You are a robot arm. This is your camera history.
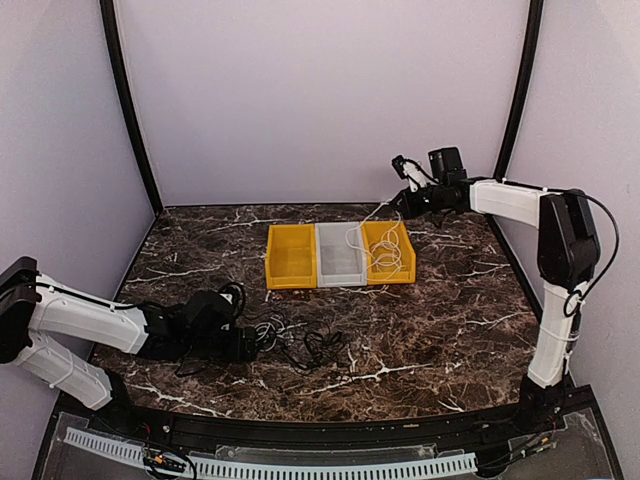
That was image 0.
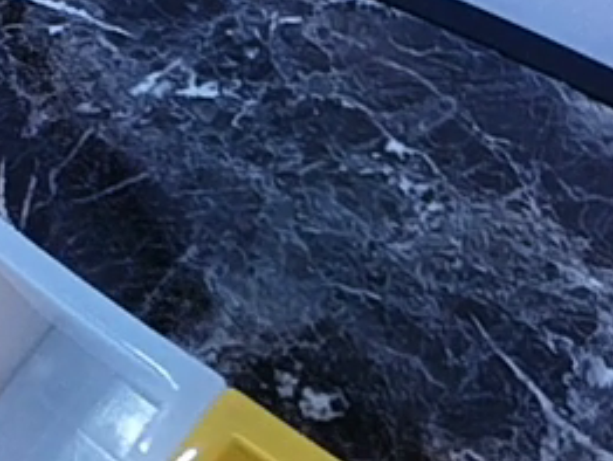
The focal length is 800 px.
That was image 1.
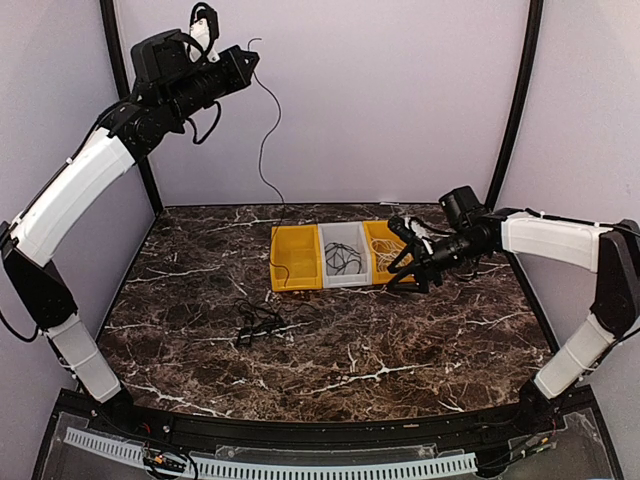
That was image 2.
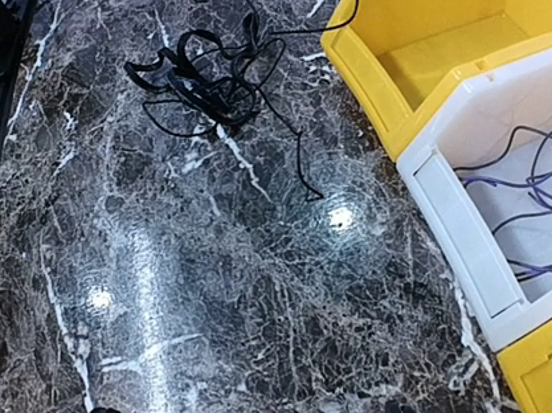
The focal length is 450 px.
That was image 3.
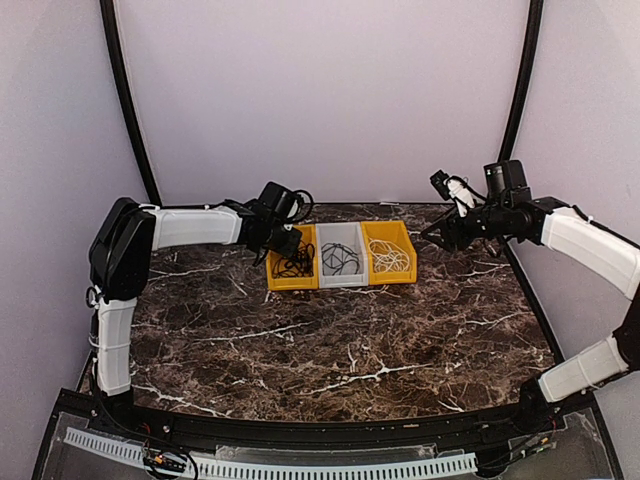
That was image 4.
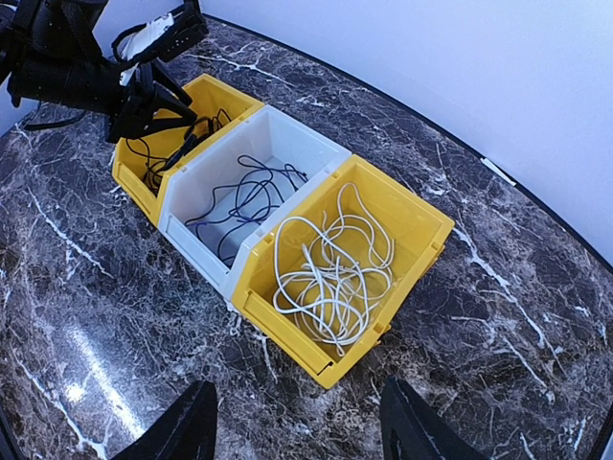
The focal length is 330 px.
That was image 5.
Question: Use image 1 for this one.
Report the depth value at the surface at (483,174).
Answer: The camera is separated from the surface at (483,174) by 30.7 centimetres.

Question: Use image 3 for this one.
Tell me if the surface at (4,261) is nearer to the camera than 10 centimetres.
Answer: no

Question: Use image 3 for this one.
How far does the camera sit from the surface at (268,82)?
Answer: The surface at (268,82) has a depth from the camera of 35.0 centimetres.

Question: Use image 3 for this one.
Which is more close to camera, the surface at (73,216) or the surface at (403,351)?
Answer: Of the surface at (403,351) and the surface at (73,216), the one nearer the lens is the surface at (403,351).

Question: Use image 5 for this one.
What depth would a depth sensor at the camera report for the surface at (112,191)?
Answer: The z-distance from the camera to the surface at (112,191) is 40.2 centimetres.

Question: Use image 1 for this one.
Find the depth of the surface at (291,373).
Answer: In camera coordinates, the surface at (291,373) has a depth of 27.8 centimetres.

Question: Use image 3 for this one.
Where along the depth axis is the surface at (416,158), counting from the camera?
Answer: Looking through the camera, the surface at (416,158) is about 24.3 centimetres away.

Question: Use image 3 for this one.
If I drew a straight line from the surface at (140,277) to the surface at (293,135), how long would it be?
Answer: Measured point to point, the surface at (140,277) and the surface at (293,135) are 14.3 centimetres apart.

